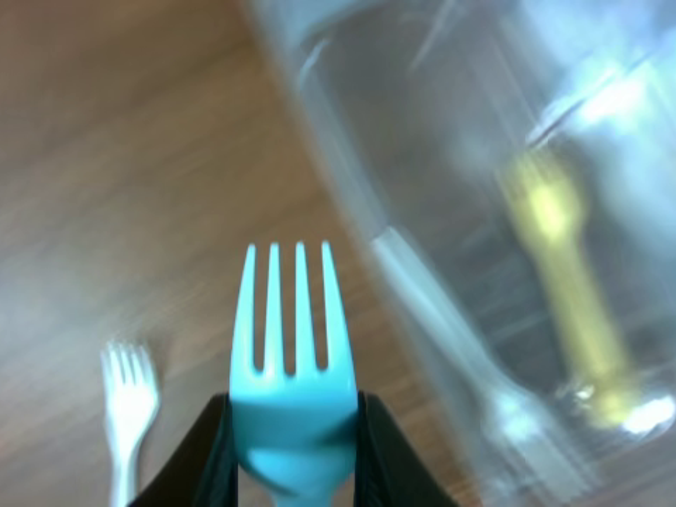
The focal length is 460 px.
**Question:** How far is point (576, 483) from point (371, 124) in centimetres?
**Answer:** About 23.1 cm.

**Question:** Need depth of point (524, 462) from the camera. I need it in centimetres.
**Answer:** About 26.2 cm.

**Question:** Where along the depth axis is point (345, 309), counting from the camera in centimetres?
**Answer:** About 25.9 cm.

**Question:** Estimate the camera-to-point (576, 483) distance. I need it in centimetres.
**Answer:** About 26.3 cm.

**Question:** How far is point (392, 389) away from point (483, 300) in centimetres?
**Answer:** About 7.1 cm.

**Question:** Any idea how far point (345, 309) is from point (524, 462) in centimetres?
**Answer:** About 13.2 cm.

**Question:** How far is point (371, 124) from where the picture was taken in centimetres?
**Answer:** About 26.0 cm.

